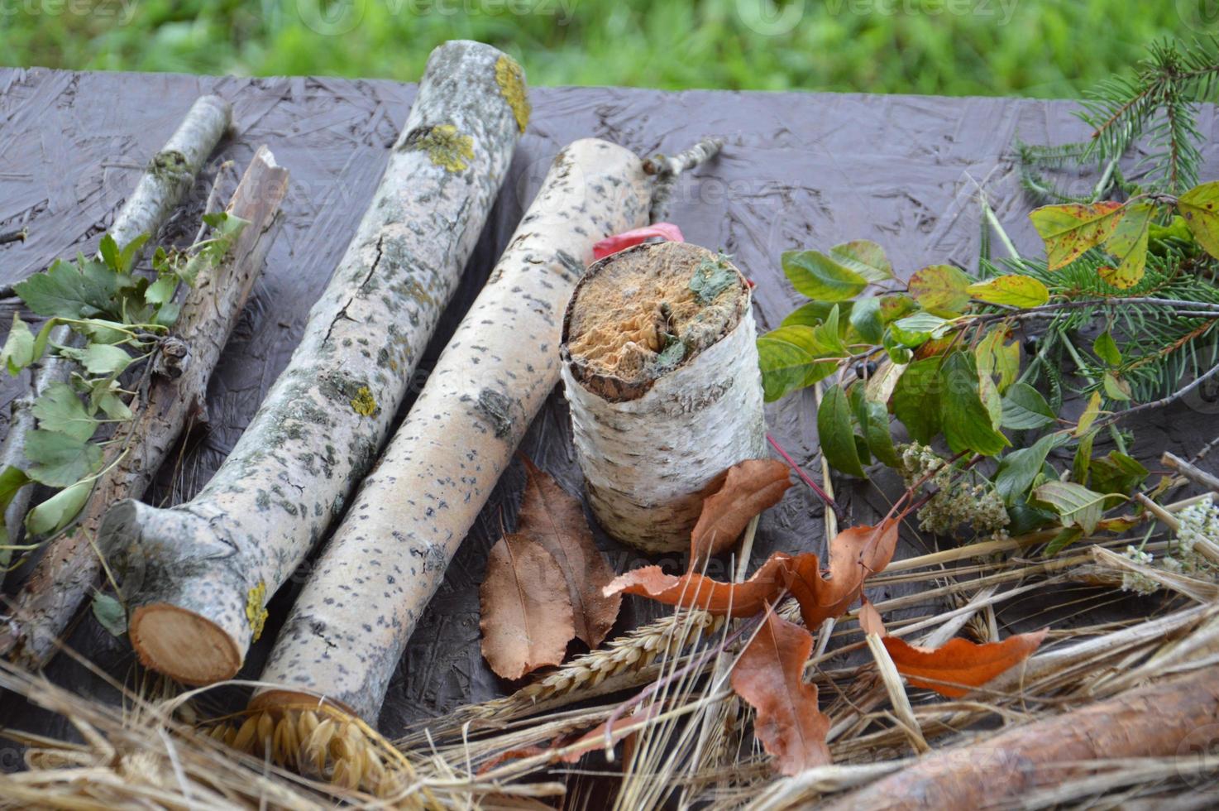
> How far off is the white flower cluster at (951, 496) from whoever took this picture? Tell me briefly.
The range from the camera to the white flower cluster at (951, 496) is 64.8 centimetres.
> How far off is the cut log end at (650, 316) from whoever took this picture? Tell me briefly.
The range from the camera to the cut log end at (650, 316) is 60.9 centimetres.
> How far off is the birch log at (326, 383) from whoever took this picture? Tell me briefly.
The range from the camera to the birch log at (326, 383) is 67.3 centimetres.
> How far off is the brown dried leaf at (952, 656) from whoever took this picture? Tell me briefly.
The range from the camera to the brown dried leaf at (952, 656) is 56.5 centimetres.
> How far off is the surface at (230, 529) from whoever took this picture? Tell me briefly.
The range from the camera to the surface at (230, 529) is 60.0 centimetres.
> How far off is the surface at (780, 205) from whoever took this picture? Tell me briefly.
The range from the camera to the surface at (780, 205) is 83.2 centimetres.
